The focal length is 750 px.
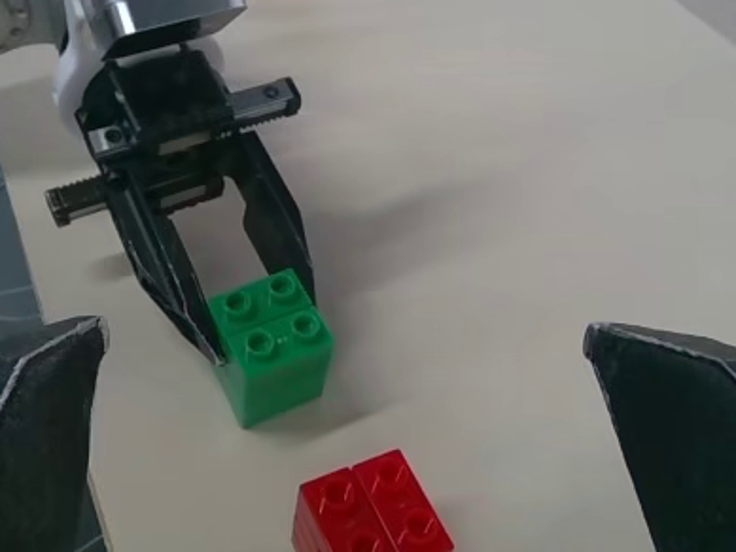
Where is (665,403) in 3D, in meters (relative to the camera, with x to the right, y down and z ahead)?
(0.034, 0.015, 0.089)

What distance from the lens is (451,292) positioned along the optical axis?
293 mm

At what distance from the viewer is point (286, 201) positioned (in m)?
0.263

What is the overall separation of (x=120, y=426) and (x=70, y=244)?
3.42 inches

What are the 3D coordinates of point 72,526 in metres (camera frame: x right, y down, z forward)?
(-0.034, 0.029, 0.083)

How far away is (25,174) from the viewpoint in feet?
1.023

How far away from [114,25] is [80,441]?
0.154 meters

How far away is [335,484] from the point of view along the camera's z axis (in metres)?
0.206

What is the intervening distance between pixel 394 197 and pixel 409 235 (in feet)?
0.072

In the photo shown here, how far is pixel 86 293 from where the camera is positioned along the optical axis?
27.5 centimetres

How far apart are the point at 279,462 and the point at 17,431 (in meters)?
0.178

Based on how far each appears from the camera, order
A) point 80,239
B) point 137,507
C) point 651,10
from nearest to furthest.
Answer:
point 137,507 → point 80,239 → point 651,10

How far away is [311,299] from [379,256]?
0.184 ft

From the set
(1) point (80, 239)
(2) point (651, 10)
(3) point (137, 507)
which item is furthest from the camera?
(2) point (651, 10)

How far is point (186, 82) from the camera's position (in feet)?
0.808

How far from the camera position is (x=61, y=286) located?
27.5 cm

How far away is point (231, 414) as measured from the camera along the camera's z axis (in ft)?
0.820

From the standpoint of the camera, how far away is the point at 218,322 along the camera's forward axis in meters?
0.229

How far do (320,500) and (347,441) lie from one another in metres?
0.047

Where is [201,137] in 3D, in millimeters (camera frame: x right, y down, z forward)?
(-57, -47, 250)

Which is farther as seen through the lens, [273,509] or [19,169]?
[19,169]

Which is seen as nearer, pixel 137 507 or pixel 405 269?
pixel 137 507
